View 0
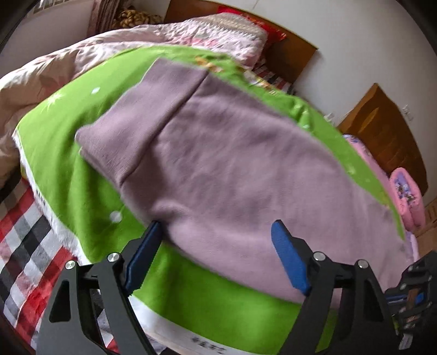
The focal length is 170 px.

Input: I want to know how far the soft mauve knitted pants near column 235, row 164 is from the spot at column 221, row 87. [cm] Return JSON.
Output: {"answer_cm": 8.6}
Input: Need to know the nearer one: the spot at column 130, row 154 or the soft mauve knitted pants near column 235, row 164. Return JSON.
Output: {"answer": "spot at column 130, row 154"}
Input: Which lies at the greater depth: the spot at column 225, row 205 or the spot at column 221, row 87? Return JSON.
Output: {"answer": "spot at column 221, row 87"}
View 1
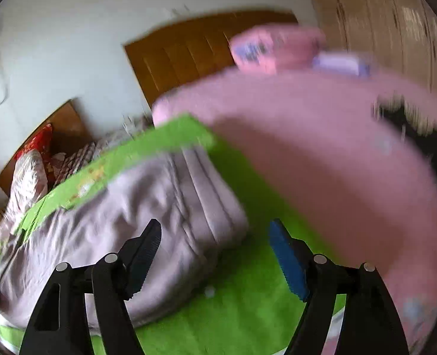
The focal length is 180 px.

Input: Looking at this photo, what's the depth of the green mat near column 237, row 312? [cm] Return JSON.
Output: {"answer_cm": 13.1}
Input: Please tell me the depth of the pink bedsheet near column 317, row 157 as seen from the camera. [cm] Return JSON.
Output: {"answer_cm": 36.4}
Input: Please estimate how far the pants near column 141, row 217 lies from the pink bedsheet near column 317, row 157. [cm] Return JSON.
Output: {"answer_cm": 35.9}
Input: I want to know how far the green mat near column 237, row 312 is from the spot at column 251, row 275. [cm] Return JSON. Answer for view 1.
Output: {"answer_cm": 4.0}
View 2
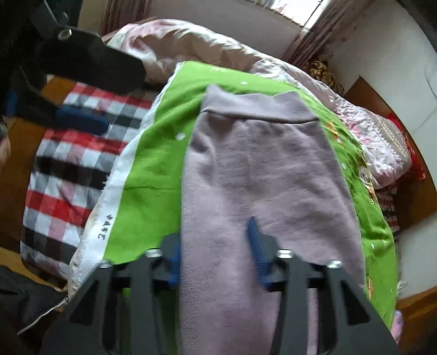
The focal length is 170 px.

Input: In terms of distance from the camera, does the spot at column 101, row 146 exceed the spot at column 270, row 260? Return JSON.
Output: {"answer": true}
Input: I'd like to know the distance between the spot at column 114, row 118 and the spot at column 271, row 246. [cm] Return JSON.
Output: {"answer_cm": 42.7}
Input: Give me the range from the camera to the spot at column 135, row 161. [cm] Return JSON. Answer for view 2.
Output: {"answer_cm": 14.2}
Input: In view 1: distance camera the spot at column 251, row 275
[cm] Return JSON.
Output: {"answer_cm": 15.7}
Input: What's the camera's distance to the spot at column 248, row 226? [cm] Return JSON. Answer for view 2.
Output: {"answer_cm": 10.9}
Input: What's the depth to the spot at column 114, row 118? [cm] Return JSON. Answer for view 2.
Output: {"answer_cm": 33.9}
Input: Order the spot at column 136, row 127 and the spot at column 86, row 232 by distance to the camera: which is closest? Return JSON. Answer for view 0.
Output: {"answer": "spot at column 86, row 232"}
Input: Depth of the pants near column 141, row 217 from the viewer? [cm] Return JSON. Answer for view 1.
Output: {"answer_cm": 21.0}
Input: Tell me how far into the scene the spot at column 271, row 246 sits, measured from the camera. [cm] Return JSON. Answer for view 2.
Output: {"answer_cm": 8.1}
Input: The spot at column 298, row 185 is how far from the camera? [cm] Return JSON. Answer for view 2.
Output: {"answer_cm": 14.0}
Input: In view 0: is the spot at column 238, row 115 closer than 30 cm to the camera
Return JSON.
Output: {"answer": true}
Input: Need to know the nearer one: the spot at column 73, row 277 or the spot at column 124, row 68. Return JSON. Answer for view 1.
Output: {"answer": "spot at column 73, row 277"}
